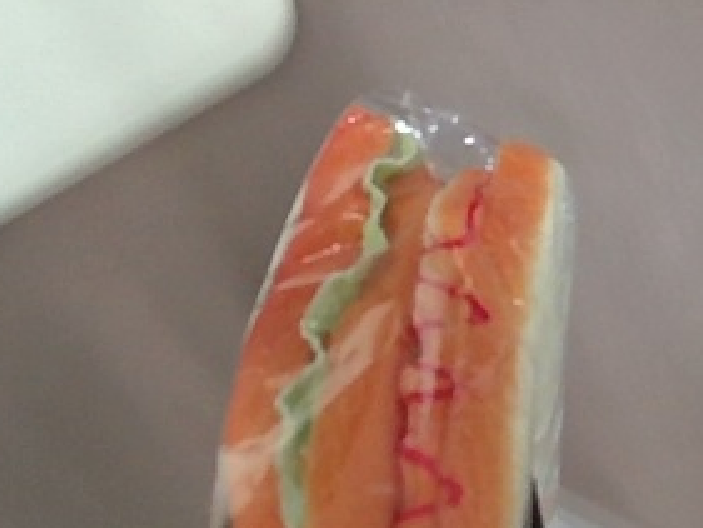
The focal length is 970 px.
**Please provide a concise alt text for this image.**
A hot dog-style sandwich in clear plastic wrapping is seen above a plain greyish-brown surface.

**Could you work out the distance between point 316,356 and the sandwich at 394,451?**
As the crow flies, point 316,356 to the sandwich at 394,451 is 2.4 centimetres.

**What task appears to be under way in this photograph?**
A gripper appears to be picking up or handling a wrapped food item.

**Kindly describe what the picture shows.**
The picture shows a plastic-wrapped bun with an orange-brown crust, a wavy green strip and a red zigzag line along its filling, with a white, round-cornered object at the upper left.

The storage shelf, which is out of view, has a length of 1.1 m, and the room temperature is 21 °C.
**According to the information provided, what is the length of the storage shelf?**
It is 1.1 m.

